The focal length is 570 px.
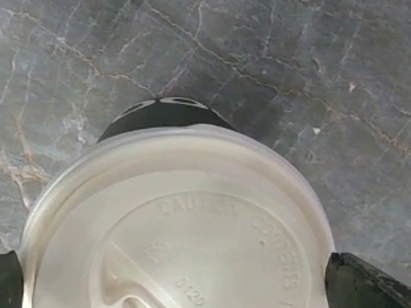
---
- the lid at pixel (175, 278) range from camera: 15 centimeters.
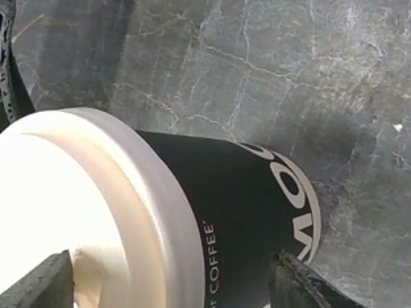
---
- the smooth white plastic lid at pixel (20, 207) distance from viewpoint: 15 centimeters.
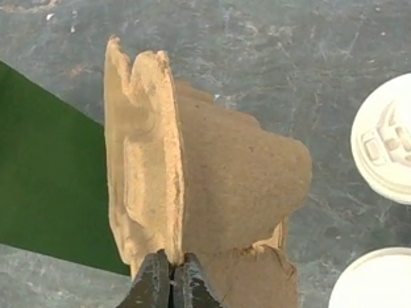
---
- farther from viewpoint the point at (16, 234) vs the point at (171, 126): The point at (16, 234).
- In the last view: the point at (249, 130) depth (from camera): 17 centimeters.
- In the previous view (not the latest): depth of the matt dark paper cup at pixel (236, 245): 16 centimeters.
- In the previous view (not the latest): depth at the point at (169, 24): 27 centimeters.
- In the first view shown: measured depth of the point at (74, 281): 14 centimeters.
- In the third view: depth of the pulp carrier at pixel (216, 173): 15 centimeters.
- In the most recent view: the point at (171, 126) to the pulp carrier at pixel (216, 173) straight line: 2 centimeters.
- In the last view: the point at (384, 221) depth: 48 centimeters.
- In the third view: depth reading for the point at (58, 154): 42 centimeters.
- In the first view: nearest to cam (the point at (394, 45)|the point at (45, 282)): The point at (45, 282).
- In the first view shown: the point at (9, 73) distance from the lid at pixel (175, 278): 14 centimeters.
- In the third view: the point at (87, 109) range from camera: 65 centimeters.
